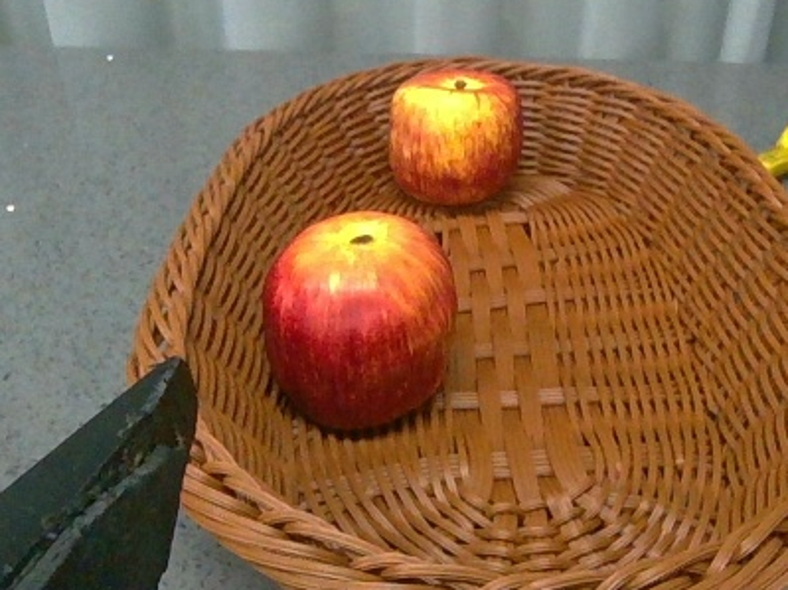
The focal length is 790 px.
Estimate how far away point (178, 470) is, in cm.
9.4
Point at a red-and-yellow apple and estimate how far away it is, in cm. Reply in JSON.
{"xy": [360, 287], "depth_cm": 25.6}
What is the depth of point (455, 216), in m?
0.41
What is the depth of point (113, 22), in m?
0.69
